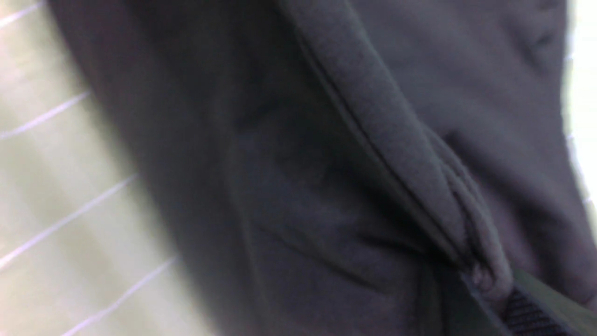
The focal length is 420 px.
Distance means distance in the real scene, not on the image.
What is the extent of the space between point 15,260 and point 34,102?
7.9 centimetres

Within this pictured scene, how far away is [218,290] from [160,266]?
0.04 meters

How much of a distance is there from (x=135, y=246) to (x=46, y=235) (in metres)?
0.04

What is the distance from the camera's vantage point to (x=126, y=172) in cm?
22.7

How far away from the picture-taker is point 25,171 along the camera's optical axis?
21.2 cm

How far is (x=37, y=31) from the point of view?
0.21 meters

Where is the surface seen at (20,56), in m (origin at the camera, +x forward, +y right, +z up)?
(0.210, -0.142, 0.059)

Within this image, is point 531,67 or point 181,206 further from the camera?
point 531,67

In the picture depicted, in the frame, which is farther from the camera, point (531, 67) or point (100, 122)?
point (531, 67)

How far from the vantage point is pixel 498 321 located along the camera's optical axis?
8.7cm

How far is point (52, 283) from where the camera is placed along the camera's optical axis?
21.6cm

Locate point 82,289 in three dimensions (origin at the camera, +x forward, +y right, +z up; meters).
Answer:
(0.220, -0.116, -0.059)

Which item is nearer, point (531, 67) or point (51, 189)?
point (51, 189)

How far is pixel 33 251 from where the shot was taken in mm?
213

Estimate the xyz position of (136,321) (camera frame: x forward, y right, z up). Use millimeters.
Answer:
(228, -91, -78)

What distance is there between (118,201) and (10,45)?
0.303ft

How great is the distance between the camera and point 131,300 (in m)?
0.23

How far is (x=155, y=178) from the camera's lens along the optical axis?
23.3 centimetres

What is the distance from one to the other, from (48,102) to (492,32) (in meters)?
0.29

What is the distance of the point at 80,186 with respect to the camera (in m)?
0.22
